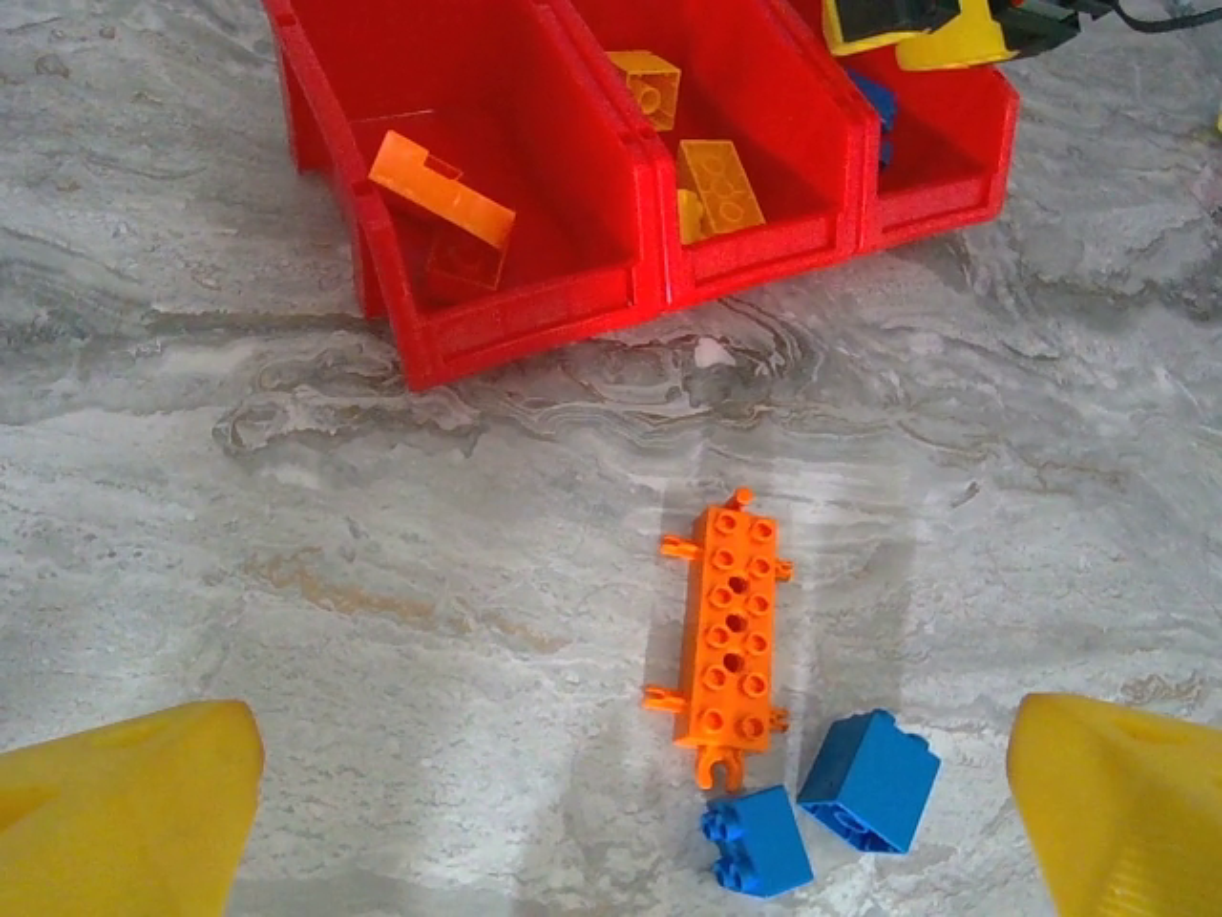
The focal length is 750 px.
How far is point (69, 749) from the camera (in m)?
0.076
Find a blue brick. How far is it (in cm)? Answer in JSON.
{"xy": [867, 788], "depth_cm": 26.9}
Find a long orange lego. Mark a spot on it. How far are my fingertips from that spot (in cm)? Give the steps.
Where the fingertips would meet: pixel (630, 741), depth: about 9.3 cm
Long orange lego: pixel (728, 717), depth: about 28.0 cm
Ahead = object depth - fingertip depth = 28.0 - 9.3 = 18.7 cm
Right of the fingertips: about 3.9 cm
Down from the fingertips: about 6.1 cm
Distance = sqrt(ahead^2 + right^2 + down^2) = sqrt(18.7^2 + 3.9^2 + 6.1^2) = 20.1 cm
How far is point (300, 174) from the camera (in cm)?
36.0
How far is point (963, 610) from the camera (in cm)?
35.1
